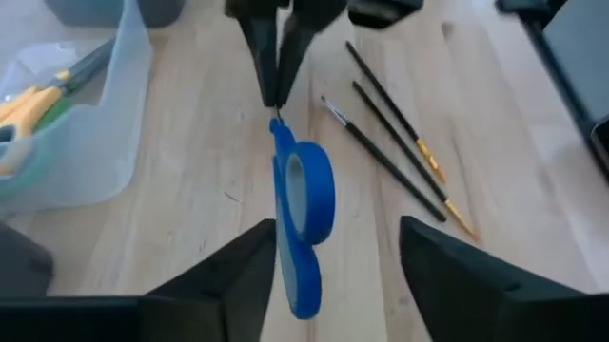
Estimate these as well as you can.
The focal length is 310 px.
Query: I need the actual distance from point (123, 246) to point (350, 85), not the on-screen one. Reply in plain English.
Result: Between point (123, 246) and point (350, 85), the distance is 22.3 centimetres.
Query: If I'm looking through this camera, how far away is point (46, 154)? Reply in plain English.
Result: Relative to the camera, point (46, 154) sits at a depth of 17.2 centimetres.
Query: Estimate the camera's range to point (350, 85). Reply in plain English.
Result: Seen from the camera, point (350, 85) lies at a depth of 28.3 centimetres.
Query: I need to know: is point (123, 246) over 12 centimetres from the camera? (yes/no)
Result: Yes.
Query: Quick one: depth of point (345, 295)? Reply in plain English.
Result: The camera sees point (345, 295) at a depth of 19.4 centimetres.
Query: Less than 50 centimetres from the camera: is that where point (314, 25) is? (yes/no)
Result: Yes.
